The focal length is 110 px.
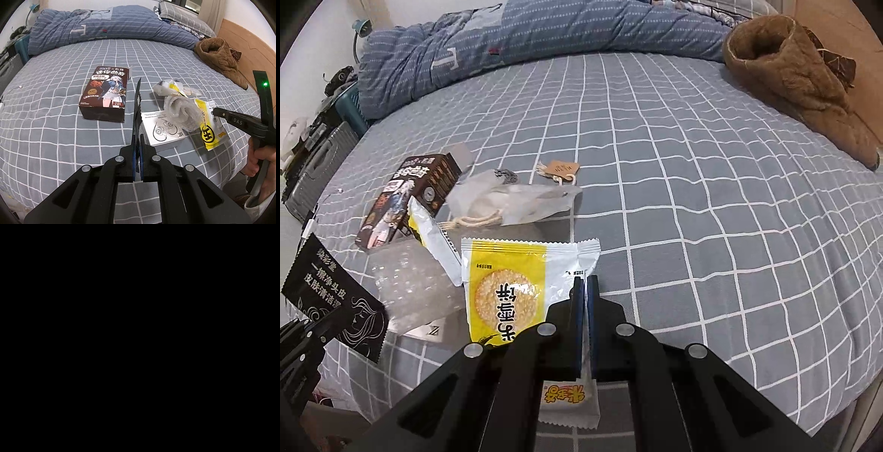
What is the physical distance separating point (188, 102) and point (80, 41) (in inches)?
34.07

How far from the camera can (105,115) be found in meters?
0.201

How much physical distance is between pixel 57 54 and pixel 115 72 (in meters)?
0.567

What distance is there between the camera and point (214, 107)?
0.208 meters

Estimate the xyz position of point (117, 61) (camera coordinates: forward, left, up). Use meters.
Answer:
(0.402, 0.082, 0.217)

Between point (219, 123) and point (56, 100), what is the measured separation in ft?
1.380

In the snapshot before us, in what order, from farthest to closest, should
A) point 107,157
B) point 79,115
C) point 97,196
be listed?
1. point 79,115
2. point 107,157
3. point 97,196

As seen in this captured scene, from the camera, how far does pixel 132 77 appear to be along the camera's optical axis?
1.080ft

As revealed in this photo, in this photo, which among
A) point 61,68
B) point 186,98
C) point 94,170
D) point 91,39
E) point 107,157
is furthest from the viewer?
point 91,39

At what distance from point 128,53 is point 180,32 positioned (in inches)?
22.78

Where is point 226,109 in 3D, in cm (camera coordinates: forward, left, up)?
(30.8, -35.7, 1.7)

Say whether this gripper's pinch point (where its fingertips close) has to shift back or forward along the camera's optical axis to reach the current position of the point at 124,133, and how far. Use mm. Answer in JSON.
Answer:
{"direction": "forward", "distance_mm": 80}

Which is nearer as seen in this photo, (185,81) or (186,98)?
(186,98)

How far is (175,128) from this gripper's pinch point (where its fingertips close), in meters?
0.089

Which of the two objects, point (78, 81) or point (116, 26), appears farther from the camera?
point (116, 26)

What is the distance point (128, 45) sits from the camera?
0.565m

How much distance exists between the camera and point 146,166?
7.0 centimetres

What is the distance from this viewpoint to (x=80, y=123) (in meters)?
0.203

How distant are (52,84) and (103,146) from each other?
0.303 m

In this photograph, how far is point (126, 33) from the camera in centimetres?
60.5

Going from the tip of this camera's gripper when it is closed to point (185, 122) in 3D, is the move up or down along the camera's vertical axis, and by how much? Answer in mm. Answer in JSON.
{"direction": "up", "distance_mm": 21}

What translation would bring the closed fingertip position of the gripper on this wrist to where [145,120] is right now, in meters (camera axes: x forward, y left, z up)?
(0.061, -0.015, 0.022)

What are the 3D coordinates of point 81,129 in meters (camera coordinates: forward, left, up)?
(0.196, 0.115, -0.033)

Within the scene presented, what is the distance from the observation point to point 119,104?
0.621ft

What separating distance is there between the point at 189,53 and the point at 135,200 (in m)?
0.927

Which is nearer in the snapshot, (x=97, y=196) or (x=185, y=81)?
(x=97, y=196)

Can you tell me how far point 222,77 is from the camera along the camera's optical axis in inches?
19.24
